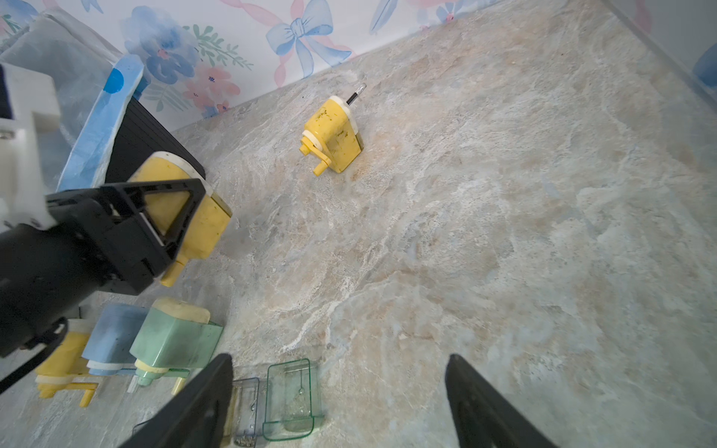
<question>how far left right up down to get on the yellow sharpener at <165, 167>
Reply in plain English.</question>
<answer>Move 6.3 in to the left and 1.2 in up to align with the yellow sharpener at <165, 167>.</answer>
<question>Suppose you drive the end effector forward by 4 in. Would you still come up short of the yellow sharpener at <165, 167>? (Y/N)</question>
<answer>Y</answer>
